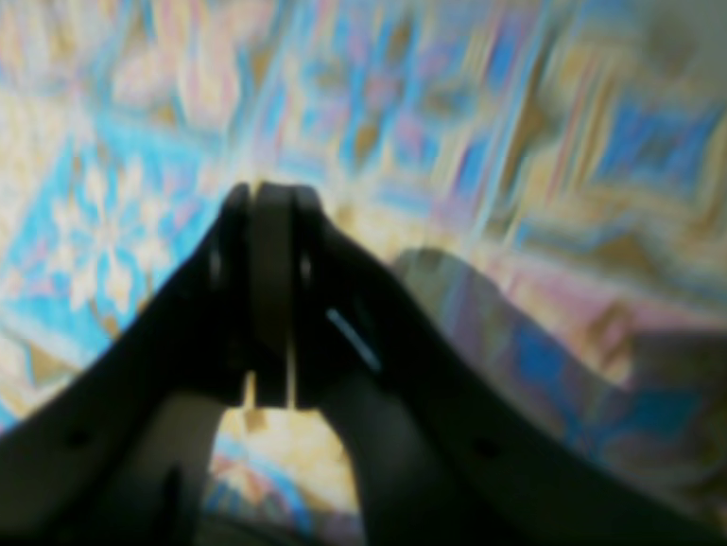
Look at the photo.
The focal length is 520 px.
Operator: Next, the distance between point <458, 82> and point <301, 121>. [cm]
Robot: 5.9 centimeters
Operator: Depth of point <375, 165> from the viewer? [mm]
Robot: 187 millimeters
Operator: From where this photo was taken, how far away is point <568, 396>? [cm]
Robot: 15.6 centimeters
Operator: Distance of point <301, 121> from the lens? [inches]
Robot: 7.8 inches
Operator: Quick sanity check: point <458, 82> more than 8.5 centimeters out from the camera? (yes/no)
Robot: Yes
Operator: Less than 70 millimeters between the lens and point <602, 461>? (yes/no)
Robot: No
